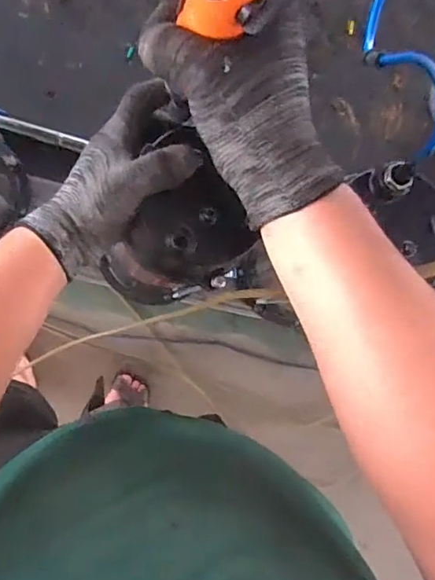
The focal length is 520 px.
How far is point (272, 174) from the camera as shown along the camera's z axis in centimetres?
31.1

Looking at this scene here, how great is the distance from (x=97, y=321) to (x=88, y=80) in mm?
744

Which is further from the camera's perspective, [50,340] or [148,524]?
[50,340]

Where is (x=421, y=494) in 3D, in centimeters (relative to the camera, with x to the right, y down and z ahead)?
(11.4, 11.6, 29.9)

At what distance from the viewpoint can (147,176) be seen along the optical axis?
1.211 feet

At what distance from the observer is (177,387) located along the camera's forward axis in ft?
4.530

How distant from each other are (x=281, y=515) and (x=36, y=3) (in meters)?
0.622

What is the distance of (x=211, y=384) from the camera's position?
4.461 feet

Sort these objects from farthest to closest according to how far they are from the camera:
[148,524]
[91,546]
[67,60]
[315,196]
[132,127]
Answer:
[67,60]
[132,127]
[315,196]
[148,524]
[91,546]

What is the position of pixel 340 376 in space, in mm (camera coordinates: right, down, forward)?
(74, 53, 321)

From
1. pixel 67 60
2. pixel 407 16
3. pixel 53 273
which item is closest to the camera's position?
pixel 53 273

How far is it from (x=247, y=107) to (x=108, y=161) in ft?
0.427

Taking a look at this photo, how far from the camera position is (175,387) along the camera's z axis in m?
1.381

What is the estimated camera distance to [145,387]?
1.368 m

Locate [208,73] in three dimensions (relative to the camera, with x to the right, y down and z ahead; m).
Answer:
(-0.006, -0.115, 0.285)

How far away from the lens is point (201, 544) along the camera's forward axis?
0.920ft

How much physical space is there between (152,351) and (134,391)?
0.417 ft

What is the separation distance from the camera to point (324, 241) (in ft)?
1.023

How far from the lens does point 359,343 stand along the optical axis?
308 millimetres

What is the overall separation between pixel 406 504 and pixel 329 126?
20.96 inches

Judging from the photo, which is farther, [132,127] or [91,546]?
[132,127]

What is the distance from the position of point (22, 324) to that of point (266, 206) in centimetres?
17.8

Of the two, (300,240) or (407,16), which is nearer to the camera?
(300,240)
